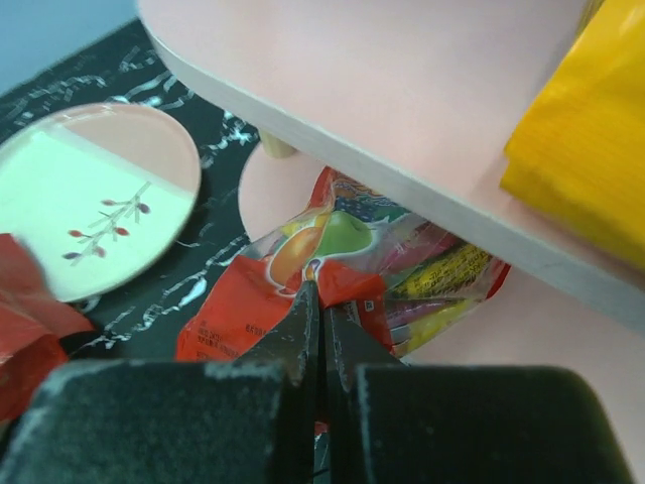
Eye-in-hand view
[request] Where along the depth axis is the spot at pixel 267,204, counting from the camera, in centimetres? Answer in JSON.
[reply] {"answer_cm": 30.6}
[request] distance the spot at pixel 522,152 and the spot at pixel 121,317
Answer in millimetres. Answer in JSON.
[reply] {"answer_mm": 304}
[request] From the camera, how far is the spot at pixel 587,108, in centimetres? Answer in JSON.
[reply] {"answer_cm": 6.1}
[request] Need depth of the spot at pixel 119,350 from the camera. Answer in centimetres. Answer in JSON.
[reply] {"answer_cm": 28.6}
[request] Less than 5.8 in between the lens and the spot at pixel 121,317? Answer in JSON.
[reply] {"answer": false}
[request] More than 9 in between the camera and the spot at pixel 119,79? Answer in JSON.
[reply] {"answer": true}
